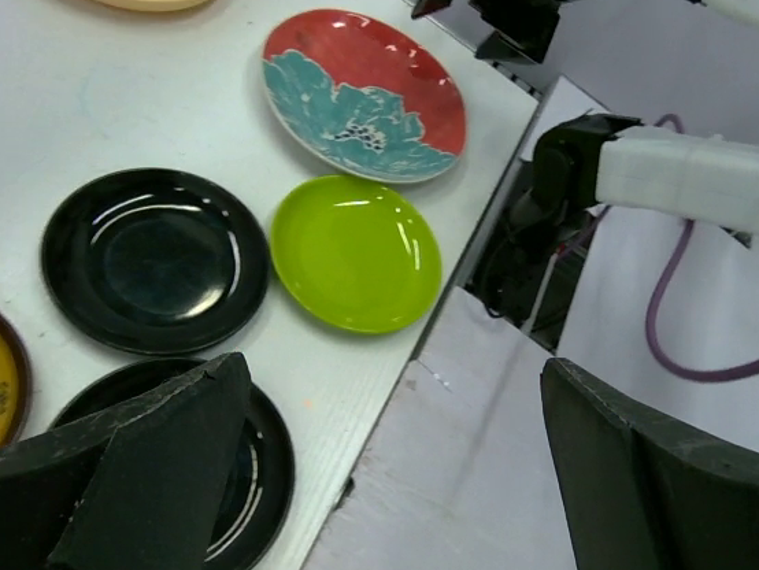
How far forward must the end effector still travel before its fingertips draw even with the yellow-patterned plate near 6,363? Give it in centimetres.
About 9.5 cm, forward only.
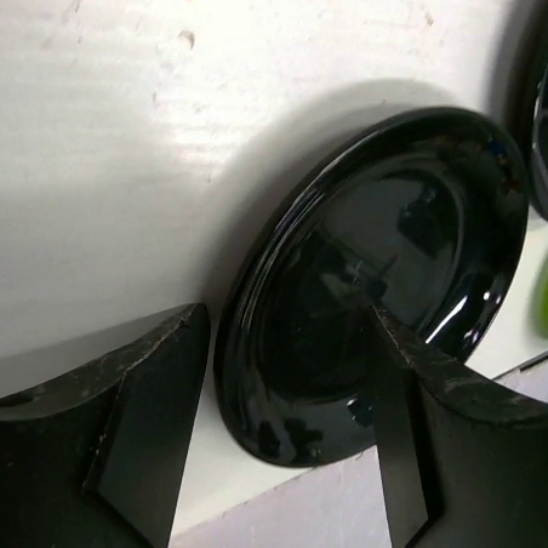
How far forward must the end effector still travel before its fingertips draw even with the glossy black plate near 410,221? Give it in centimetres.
About 4.4 cm, forward only.
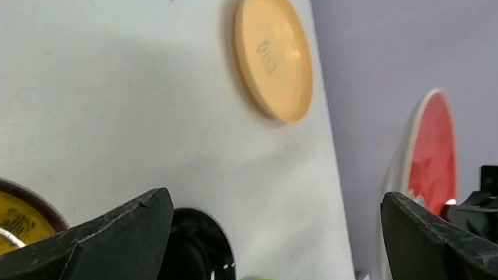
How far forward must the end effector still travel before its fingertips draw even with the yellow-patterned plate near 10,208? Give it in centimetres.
About 4.5 cm, forward only.
